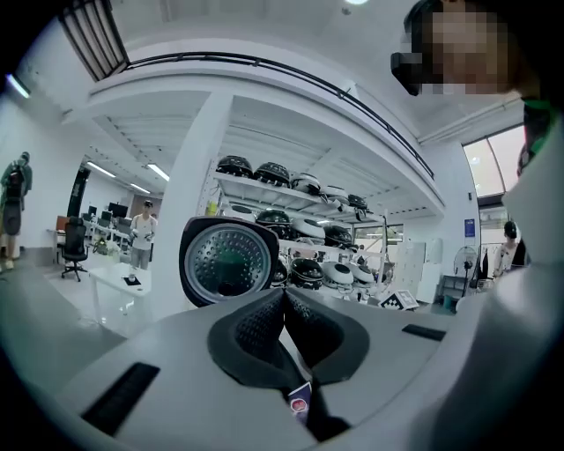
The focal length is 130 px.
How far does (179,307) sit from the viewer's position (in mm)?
732

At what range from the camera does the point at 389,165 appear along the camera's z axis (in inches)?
59.12

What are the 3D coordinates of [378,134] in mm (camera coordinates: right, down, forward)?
(1263, -1185, 1325)

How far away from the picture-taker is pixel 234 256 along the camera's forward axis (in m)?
0.35

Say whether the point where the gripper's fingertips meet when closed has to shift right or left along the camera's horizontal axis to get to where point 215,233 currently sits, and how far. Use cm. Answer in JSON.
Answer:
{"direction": "left", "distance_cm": 17.9}

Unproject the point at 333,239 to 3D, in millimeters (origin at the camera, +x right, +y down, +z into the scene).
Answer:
(509, 143, 1266)

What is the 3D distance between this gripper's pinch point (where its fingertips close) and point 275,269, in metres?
0.29

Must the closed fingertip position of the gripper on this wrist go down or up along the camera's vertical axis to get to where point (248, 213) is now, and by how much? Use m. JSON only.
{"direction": "up", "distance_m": 0.144}

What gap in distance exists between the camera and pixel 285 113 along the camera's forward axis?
1099mm

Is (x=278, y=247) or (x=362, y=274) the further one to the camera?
(x=362, y=274)

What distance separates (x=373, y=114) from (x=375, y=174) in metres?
1.19

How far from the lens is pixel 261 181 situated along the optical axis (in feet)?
3.33

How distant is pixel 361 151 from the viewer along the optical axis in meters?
1.42

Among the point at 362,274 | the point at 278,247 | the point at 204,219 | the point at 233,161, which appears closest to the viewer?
the point at 204,219

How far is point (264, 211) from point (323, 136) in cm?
112.8

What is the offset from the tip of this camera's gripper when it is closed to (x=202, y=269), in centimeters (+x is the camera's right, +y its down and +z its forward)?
(-22.1, 6.6, 20.8)

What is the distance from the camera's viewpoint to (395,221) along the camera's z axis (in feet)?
13.27

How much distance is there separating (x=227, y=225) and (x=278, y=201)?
1199 mm

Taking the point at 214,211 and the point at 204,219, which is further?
the point at 214,211

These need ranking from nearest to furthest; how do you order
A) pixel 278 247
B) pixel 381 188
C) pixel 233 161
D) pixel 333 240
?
1. pixel 278 247
2. pixel 233 161
3. pixel 333 240
4. pixel 381 188

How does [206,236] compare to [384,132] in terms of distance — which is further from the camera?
[384,132]

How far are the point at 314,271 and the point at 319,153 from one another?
6.020ft

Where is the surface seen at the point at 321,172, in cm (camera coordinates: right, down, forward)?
(70.8, -94.8, 226.6)

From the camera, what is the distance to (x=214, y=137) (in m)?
0.87

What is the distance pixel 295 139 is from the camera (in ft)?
5.86

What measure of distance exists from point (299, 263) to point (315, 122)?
1479mm

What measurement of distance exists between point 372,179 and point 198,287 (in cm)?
319.1
